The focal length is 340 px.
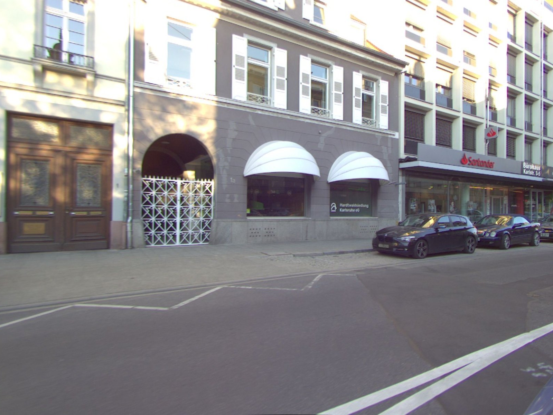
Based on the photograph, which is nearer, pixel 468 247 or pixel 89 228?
pixel 89 228

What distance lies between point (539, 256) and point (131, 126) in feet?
44.2

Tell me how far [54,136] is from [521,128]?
88.8 ft

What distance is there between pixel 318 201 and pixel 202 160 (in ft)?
16.9

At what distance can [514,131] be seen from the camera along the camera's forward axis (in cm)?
2359

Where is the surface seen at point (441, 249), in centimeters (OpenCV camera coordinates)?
(540, 132, 1104)

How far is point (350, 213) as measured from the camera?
51.5ft

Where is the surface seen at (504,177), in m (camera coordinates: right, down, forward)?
(15.15, -1.90, 22.08)

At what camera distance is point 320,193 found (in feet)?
47.3

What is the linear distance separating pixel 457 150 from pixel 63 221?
17.8m

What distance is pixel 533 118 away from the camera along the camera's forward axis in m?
25.3

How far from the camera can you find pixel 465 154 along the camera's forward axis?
17793mm

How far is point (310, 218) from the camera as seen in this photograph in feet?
46.3

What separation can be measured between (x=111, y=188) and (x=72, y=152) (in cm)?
141

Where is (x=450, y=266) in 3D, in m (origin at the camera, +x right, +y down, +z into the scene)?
(4.61, 1.49, 8.92)

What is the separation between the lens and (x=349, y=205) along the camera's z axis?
15.5 m

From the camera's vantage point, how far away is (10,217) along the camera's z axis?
951 cm

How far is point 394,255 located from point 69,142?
10.4 metres

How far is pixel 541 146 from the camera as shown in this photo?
2502 cm

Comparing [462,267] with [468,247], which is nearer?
[462,267]

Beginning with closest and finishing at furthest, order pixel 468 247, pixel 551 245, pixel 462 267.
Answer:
pixel 462 267 < pixel 468 247 < pixel 551 245

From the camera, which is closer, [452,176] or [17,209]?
[17,209]

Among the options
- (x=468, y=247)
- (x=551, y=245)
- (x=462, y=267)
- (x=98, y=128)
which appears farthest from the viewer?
(x=551, y=245)
